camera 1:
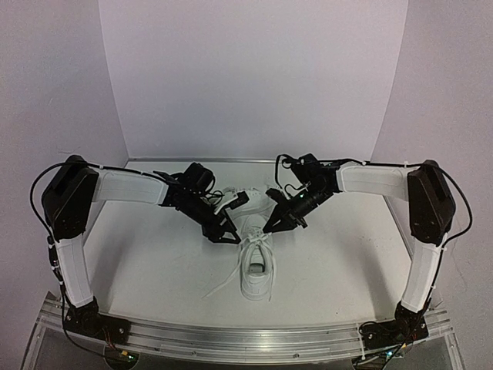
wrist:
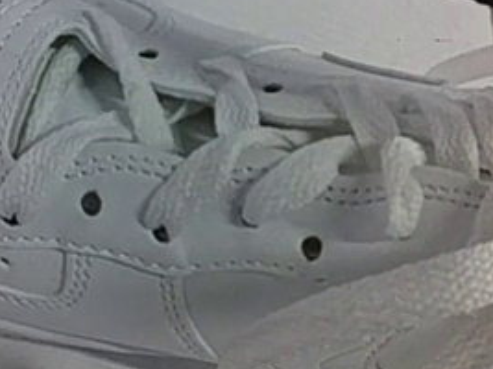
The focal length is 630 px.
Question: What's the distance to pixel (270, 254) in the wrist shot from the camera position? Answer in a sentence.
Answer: The depth of pixel (270, 254) in the wrist shot is 10.7cm.

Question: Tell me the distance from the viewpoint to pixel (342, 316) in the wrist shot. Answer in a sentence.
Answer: The picture puts pixel (342, 316) in the wrist shot at a depth of 9.8cm.

